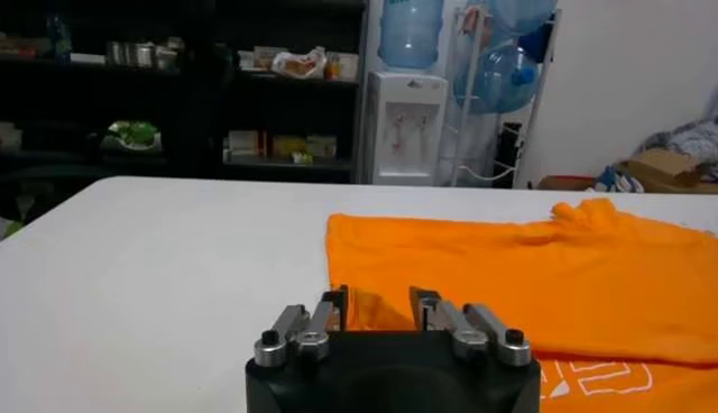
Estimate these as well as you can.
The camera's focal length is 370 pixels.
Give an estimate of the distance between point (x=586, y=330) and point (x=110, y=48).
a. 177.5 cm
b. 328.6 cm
a
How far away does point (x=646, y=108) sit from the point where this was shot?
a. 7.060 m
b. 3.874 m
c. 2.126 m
c
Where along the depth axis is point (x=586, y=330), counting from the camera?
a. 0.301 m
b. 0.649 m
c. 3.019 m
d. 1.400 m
a
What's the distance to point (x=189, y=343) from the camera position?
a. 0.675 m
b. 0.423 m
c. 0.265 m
c
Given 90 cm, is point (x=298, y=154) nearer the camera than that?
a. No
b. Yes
a
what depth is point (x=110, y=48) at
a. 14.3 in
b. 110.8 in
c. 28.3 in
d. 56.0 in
d
